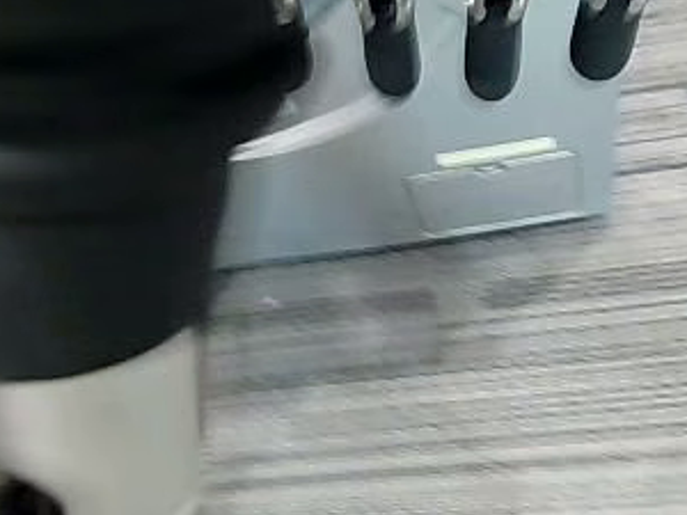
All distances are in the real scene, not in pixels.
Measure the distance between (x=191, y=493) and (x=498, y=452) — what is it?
51.2 centimetres

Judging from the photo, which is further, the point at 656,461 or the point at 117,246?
the point at 656,461

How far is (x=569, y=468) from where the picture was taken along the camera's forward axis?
0.542 metres

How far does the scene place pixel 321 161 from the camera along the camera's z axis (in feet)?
1.710

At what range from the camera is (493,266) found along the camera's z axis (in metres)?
0.633

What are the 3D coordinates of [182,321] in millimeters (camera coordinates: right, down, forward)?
(-15, 6, 70)

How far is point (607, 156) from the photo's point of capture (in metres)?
0.539

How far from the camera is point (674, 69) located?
0.669 m

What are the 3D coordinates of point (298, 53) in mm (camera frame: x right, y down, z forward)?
(-4, -17, 61)

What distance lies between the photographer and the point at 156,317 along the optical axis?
0.220 ft

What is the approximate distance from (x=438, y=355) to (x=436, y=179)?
158 mm

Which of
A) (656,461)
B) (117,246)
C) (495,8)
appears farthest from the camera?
(656,461)

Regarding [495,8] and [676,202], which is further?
[676,202]

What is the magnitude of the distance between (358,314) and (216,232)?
0.582m

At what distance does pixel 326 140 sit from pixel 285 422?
251 millimetres

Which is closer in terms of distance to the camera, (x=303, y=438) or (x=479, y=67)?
(x=479, y=67)

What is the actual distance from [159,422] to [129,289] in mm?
17

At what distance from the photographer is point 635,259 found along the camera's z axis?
1.971 ft

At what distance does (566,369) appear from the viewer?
1.888 feet

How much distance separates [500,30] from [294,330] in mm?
503

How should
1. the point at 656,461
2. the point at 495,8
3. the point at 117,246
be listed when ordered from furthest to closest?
the point at 656,461 → the point at 495,8 → the point at 117,246

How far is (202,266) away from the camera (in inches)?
2.71

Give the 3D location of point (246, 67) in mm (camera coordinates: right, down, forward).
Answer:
(-7, -15, 57)
